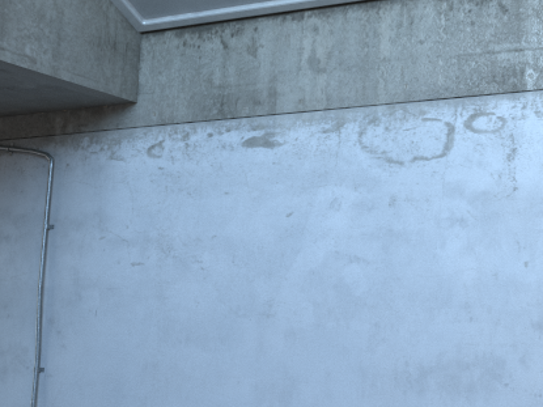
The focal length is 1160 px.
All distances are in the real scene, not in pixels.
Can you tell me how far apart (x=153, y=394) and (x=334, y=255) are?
1120 mm

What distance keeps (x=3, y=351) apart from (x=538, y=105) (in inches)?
118

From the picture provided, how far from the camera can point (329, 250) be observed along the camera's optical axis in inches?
196

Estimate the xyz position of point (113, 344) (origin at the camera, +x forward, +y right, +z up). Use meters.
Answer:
(5.57, -0.74, -0.66)

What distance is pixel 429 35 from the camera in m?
4.84

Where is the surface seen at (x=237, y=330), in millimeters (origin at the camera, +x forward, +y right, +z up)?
(5187, -147, -561)

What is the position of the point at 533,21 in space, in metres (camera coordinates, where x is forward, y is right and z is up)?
(4.59, 1.05, 0.73)

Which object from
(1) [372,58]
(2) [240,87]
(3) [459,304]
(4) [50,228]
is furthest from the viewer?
(4) [50,228]

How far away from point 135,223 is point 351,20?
1.44 meters

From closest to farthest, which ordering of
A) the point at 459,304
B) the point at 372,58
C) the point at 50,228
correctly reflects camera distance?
1. the point at 459,304
2. the point at 372,58
3. the point at 50,228

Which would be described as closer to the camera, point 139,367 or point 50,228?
point 139,367

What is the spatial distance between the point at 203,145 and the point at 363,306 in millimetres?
1142

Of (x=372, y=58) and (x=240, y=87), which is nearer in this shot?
(x=372, y=58)

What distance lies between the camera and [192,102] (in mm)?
5494

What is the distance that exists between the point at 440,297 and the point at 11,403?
2.38 m

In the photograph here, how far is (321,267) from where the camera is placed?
4988 mm

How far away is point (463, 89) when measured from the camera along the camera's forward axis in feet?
15.5

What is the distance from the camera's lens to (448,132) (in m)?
4.73

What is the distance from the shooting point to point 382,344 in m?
4.78

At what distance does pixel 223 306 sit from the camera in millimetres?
5245

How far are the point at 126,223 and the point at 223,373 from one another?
917 mm

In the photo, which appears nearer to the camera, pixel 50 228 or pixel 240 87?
pixel 240 87

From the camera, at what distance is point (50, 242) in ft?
19.3
